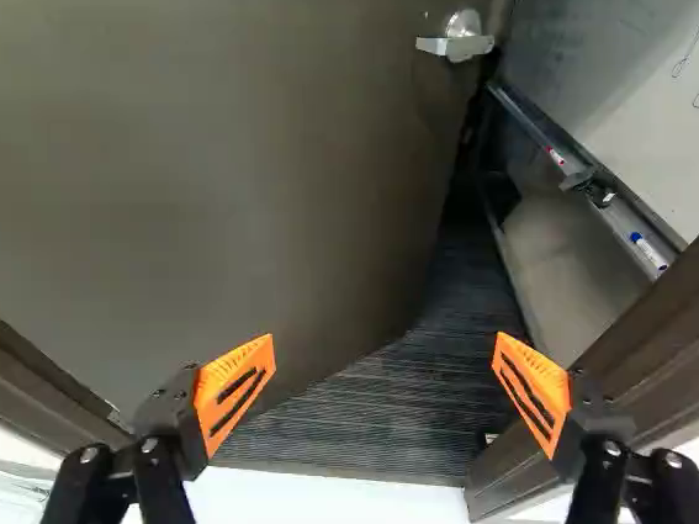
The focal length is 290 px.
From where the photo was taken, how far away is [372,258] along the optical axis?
2.777 ft

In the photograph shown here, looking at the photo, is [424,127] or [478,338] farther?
[478,338]

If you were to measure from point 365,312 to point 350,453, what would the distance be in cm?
47.7

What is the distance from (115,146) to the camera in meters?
0.437

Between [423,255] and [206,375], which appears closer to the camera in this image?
[206,375]

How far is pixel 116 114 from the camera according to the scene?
417 mm

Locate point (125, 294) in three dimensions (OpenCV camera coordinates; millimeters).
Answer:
(-407, 60, 571)

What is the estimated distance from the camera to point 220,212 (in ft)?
1.846

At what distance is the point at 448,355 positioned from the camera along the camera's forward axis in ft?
3.984

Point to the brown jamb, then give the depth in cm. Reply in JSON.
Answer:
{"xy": [667, 334], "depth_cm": 28.4}

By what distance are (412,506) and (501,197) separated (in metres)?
1.885

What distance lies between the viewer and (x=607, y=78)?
0.832m

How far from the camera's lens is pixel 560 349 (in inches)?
42.59

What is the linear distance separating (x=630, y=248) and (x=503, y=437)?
21.42 inches

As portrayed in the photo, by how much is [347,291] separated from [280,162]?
0.439 m

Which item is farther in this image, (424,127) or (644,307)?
(424,127)

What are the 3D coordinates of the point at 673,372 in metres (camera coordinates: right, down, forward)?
(0.346, 0.118, 0.273)

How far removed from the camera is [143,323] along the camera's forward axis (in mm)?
627
